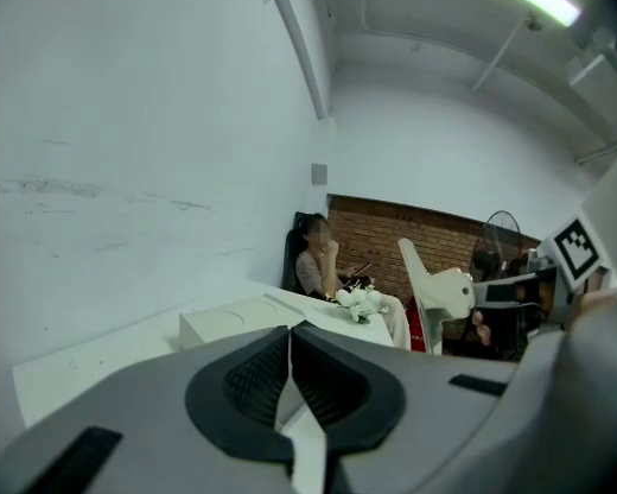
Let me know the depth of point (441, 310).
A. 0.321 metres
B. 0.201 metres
B
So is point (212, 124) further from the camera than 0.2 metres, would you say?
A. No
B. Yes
B
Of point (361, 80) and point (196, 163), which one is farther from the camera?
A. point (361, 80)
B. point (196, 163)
A
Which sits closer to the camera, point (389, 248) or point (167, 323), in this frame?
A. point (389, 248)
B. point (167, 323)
B
